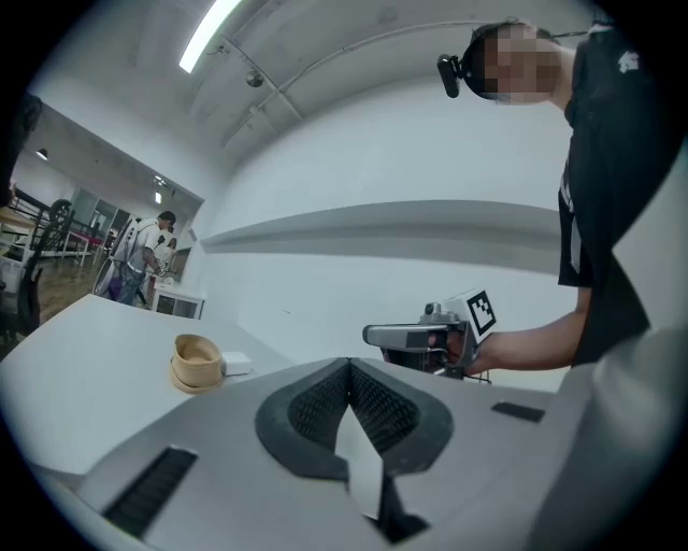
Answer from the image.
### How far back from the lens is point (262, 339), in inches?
35.7in

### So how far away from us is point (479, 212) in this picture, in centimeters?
44.0cm

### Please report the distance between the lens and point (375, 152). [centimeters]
68.2cm

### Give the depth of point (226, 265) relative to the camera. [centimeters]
148.1cm

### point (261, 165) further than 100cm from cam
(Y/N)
Y

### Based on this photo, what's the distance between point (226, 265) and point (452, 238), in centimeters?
189.7cm

